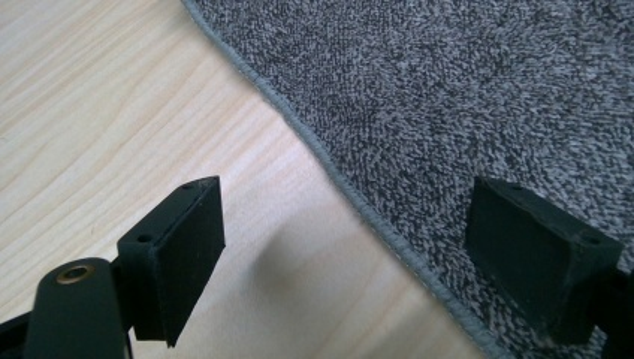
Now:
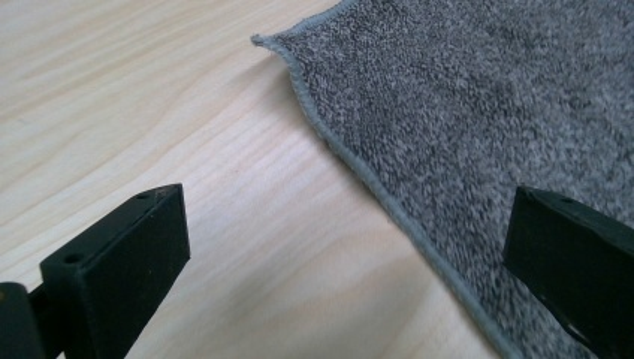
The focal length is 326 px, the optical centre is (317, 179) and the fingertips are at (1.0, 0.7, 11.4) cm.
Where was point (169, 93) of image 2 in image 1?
[123, 91]
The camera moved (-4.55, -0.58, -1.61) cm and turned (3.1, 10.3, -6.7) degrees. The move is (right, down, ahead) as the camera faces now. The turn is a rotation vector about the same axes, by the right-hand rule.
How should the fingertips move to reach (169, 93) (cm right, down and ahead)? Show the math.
Same point in image 1: (123, 91)
Lens distortion: small
With the camera's turn undone = (123, 91) rotated by (-3.1, -10.3, 6.7) degrees = (50, 71)
Parallax in x = 50 - 169 = -119 px
Pixels from centre = 50 - 317 = -267 px
Depth = (focal length × move right - pixels from centre × move ahead) / parallax = (326 × (-4.55) - (-267) × (-1.61)) / (-119) = (-1483.3 - 429.87) / (-119) = -1913.17 / (-119) = 16.1 cm
Right of the camera = (x - centre x) × depth / focal length = (169 - 317) × 16.1 / 326 = -7.3 cm
Down from the camera = (y - centre y) × depth / focal length = (93 - 179) × 16.1 / 326 = -4.2 cm
From the fingertips = (right, down, depth) - fingertips = (-7.3, -4.2, 16.1) - (1.0, 0.7, 11.4) = (-8.3, -4.9, 4.7) cm
Would the fingertips close on that exact spot? no
